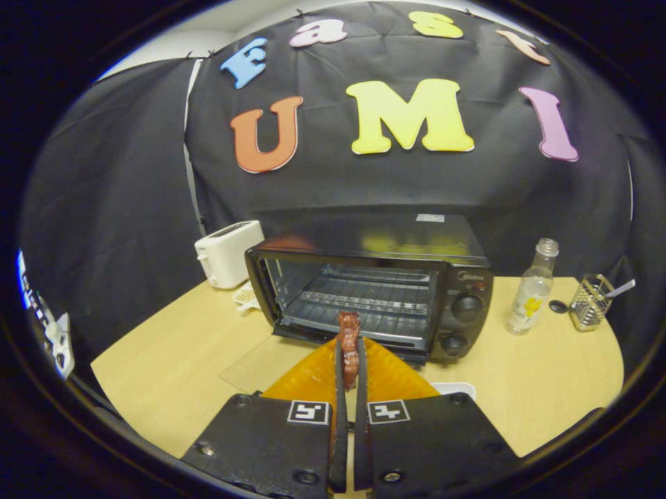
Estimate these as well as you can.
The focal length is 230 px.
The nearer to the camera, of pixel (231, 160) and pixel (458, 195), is pixel (458, 195).
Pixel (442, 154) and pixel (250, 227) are 599 mm apart.
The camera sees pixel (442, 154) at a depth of 504 mm.
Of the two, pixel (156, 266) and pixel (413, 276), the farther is pixel (156, 266).
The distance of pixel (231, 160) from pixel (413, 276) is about 757 mm.
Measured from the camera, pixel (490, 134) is 414 mm away.
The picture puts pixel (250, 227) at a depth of 631 mm.
